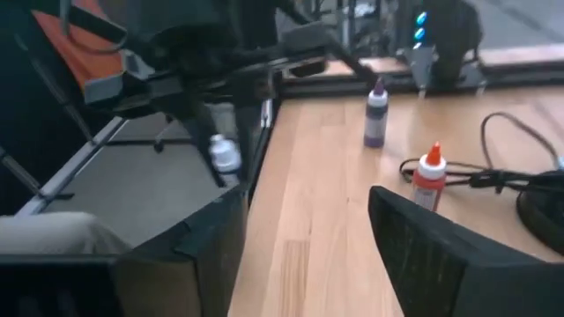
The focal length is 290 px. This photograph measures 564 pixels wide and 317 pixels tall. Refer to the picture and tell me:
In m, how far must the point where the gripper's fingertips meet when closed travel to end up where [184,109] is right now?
0.14

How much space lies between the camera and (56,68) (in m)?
1.86

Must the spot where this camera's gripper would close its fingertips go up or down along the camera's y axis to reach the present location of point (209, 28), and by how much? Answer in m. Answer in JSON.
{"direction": "up", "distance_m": 0.098}

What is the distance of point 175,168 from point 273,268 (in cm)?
164.8

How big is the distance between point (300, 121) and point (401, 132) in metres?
0.20

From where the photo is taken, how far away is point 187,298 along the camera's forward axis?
0.06 m

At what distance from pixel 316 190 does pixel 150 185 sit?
1595 mm

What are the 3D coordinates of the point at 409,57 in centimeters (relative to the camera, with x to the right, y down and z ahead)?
(29.3, -22.9, 64.9)

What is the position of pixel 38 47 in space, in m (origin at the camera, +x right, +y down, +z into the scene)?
(-1.472, -0.670, 1.728)

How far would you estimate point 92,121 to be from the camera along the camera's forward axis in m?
2.19

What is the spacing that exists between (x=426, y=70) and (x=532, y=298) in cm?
64.8

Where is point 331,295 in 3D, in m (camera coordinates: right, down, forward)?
(0.057, 0.154, 0.320)

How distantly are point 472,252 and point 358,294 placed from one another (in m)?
0.29

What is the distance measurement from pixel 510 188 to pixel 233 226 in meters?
0.40

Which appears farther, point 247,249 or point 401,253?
point 247,249

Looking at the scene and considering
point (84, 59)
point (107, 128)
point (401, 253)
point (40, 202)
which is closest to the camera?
point (401, 253)

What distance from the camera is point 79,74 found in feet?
6.57

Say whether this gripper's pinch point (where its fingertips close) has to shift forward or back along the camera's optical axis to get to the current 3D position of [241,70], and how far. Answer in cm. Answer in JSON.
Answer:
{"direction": "forward", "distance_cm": 9.8}

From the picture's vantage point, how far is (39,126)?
1.76 metres

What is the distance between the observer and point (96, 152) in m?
2.17

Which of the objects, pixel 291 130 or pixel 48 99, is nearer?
pixel 291 130

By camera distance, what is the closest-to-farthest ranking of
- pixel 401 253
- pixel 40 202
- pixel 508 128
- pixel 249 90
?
pixel 401 253, pixel 249 90, pixel 508 128, pixel 40 202

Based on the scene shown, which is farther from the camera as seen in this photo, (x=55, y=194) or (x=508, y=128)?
(x=55, y=194)

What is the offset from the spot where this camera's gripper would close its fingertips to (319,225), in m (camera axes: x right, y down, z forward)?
(0.043, 0.074, 0.284)

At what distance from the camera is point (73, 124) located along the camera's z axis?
201.5 cm

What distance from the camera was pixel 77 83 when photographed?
2.02 m

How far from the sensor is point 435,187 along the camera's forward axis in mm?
325
